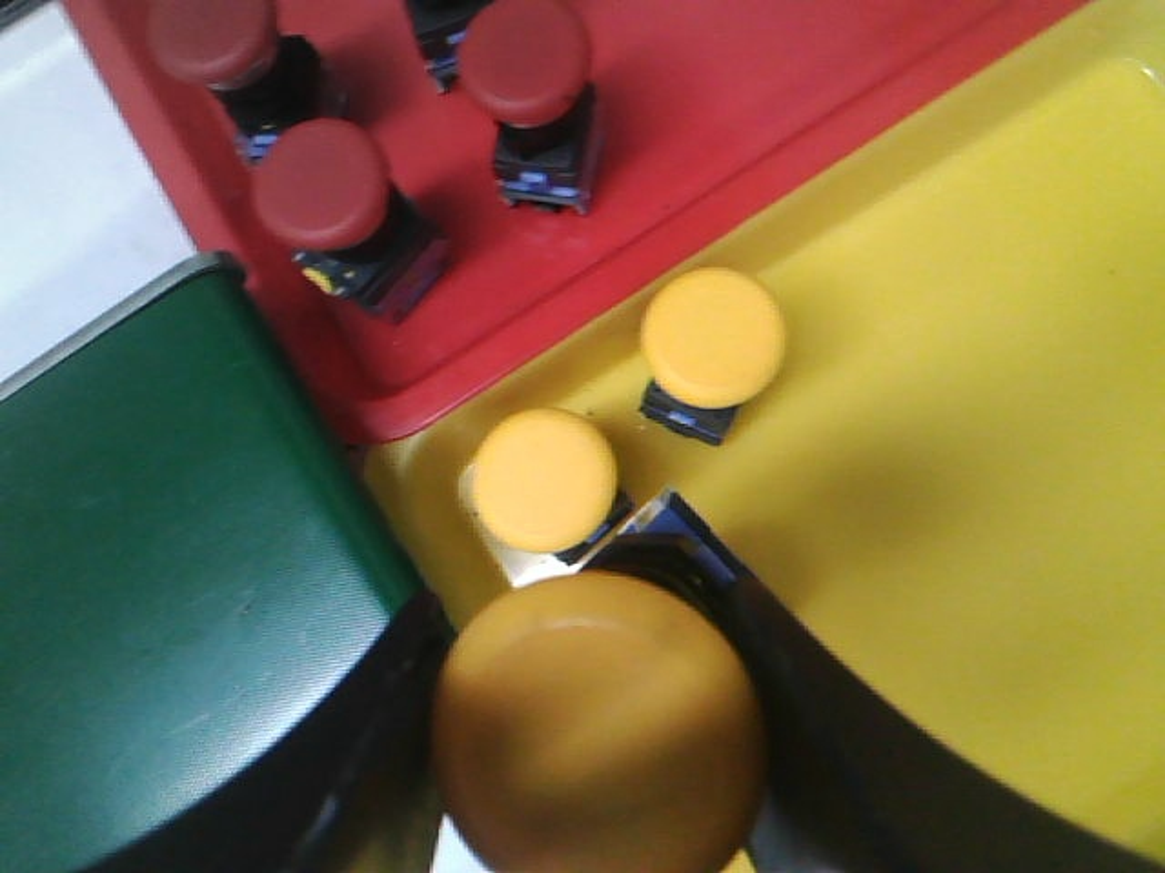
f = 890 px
Q1. in this photo, which way does the yellow tray at pixel (940, 486) have to slide to end up at the red tray at pixel (734, 99): right or left?
A1. Left

Q2. Across the image, toward the yellow button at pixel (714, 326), which way does the yellow tray at pixel (940, 486) need to go? Left or right?
A2. Left

Q3. Can you confirm whether the yellow button is narrower than 20 mm? (Y/N)
A3. N

Q4. Image-space vertical direction needed to move the yellow button onto the yellow tray at pixel (940, 486): up or down?
A4. Down

Q5. In the photo, compared with the yellow button, is the red tray at pixel (734, 99) down or up?
A5. Up

